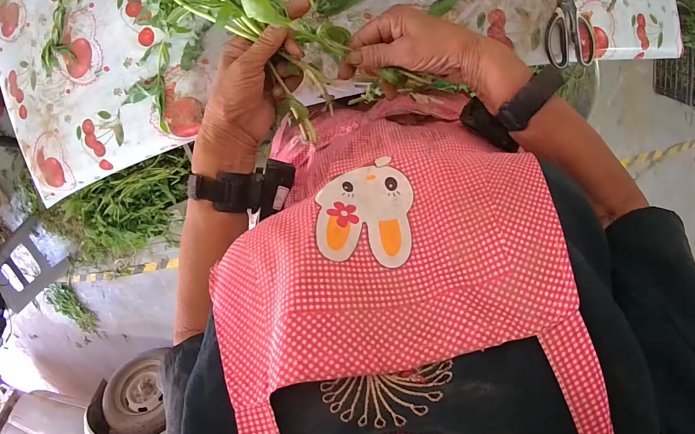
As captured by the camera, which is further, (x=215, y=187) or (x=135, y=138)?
(x=135, y=138)

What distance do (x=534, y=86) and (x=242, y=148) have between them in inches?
10.30

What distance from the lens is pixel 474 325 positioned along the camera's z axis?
0.506 feet

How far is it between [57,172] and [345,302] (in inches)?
22.50

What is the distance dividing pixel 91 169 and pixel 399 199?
1.632 feet

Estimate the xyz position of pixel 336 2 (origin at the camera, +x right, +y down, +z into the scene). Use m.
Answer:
(-0.012, -0.248, 0.343)

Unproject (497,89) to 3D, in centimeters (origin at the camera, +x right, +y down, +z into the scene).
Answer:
(13.0, -10.8, 26.2)

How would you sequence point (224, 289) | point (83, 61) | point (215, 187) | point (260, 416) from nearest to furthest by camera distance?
point (260, 416), point (224, 289), point (215, 187), point (83, 61)

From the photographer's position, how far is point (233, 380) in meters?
0.17

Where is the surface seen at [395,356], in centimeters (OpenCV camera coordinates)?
(2.4, 6.9, 16.0)

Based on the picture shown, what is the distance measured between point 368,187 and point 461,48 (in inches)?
5.67

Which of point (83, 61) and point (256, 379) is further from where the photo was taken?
point (83, 61)

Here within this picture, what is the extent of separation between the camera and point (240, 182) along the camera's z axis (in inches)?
11.99

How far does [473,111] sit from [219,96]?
0.804 feet

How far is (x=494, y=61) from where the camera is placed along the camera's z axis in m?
0.24

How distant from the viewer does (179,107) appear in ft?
1.30

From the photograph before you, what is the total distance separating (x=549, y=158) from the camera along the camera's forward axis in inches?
10.47

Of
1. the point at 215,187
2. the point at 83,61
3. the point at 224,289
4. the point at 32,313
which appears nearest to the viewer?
the point at 224,289

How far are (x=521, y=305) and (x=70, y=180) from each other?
639 mm

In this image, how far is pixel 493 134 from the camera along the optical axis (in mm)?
307

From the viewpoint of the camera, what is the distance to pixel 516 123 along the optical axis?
0.27 meters

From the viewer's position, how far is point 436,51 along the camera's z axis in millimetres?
253

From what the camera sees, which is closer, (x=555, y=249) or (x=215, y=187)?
(x=555, y=249)
